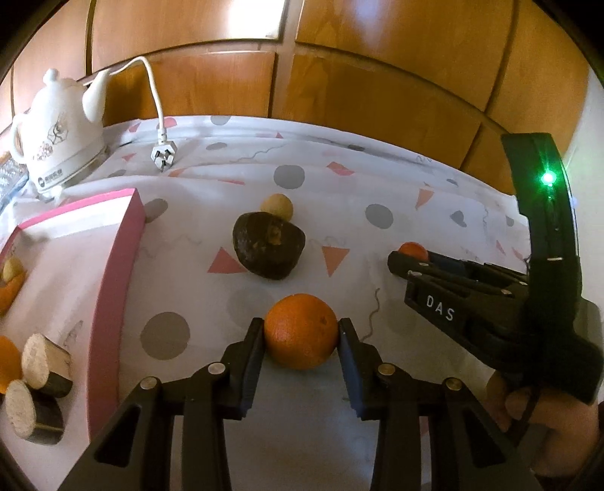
**Estimate the dark brown avocado's real width, not how big it looks in the image. (Unit: centimeters) Digits only.**
4.6

**Estimate, in the real 3D scene, the distance from the pink-rimmed box at [113, 287] to the dark brown avocado at [269, 249]. (Unit: centimeters) Digits only.**
10.0

**What is the distance between the small tan round fruit at [278, 206] and the orange at [301, 331], measured point to point? (Unit: centimeters) Digits only.**
11.2

**Let me know the depth of the orange. (Unit: centimeters) Digits only.**
9.7

